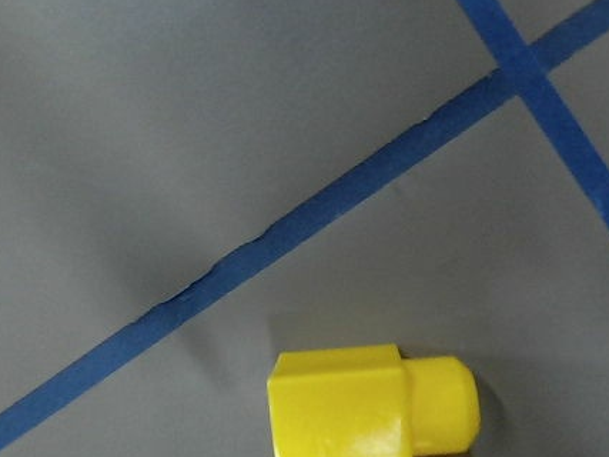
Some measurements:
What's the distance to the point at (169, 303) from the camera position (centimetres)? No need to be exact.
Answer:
21
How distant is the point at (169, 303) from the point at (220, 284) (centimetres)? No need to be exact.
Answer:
2
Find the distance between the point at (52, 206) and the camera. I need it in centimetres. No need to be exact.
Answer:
21
